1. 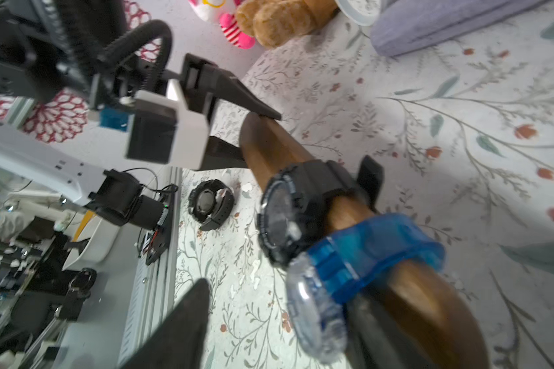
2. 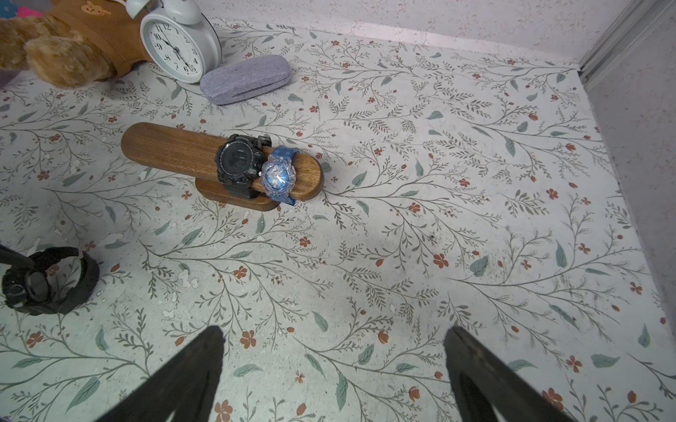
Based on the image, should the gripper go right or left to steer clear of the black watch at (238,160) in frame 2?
right
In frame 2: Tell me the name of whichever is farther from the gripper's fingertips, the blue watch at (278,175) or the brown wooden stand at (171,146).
brown wooden stand
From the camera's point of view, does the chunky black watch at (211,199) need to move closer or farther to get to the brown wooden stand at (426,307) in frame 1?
closer
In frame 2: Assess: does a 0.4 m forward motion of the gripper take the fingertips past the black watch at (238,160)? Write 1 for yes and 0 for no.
1
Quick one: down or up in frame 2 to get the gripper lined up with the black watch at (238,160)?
up
